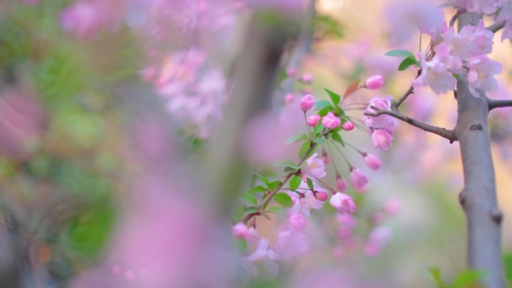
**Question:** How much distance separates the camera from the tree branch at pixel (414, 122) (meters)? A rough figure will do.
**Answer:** Around 0.55 meters.

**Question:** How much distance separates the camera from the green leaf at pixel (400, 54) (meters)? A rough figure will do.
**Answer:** Around 0.59 meters.

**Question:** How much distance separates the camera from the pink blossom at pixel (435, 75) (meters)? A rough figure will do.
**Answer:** Around 0.58 meters.

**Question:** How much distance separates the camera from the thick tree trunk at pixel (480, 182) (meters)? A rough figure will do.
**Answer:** Around 0.49 meters.

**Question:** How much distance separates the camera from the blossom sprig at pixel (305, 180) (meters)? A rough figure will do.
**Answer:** Around 0.64 meters.

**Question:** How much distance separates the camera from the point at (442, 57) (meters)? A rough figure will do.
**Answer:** Around 0.58 meters.

